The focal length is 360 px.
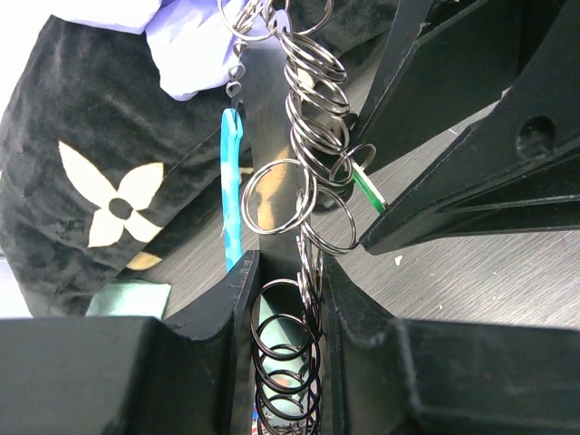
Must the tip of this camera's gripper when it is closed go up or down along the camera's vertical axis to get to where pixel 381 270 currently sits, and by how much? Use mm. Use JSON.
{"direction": "down", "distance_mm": 40}

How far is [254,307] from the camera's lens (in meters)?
0.12

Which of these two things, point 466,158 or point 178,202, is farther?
point 178,202

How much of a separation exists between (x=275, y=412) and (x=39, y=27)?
633 millimetres

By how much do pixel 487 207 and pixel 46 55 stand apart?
1.453 feet

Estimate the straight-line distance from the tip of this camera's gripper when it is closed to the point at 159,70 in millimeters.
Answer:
241

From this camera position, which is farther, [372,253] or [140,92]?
[140,92]

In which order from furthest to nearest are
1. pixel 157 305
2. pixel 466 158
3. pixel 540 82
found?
pixel 157 305, pixel 466 158, pixel 540 82

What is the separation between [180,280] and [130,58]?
0.30m

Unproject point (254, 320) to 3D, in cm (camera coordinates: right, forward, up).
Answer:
(-1.2, 11.8, -3.4)

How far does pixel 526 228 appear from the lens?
0.391ft

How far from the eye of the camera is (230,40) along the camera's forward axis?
0.904 ft

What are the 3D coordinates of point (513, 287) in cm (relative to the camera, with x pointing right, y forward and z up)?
(21.3, 33.5, -6.5)

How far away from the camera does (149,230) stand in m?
0.41

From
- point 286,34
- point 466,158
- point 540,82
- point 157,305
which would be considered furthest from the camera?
point 157,305

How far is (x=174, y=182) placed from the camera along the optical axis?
383 millimetres

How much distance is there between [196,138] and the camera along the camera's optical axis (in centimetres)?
36.7

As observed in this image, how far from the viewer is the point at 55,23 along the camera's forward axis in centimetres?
37.2

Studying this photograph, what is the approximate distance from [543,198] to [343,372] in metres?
0.08

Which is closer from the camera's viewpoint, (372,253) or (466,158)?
(466,158)

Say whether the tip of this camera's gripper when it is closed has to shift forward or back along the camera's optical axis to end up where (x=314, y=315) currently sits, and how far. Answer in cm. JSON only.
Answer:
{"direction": "back", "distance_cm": 3.0}

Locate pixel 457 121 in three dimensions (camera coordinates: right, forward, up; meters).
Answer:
(0.067, 0.141, 0.039)

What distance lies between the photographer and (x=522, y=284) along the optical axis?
33.3cm

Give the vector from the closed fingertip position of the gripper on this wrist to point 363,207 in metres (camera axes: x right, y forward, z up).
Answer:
(0.088, 0.266, 0.031)

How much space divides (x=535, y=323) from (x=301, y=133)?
1.065 feet

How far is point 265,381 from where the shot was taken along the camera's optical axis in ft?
0.37

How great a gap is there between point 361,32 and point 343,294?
1.072 feet
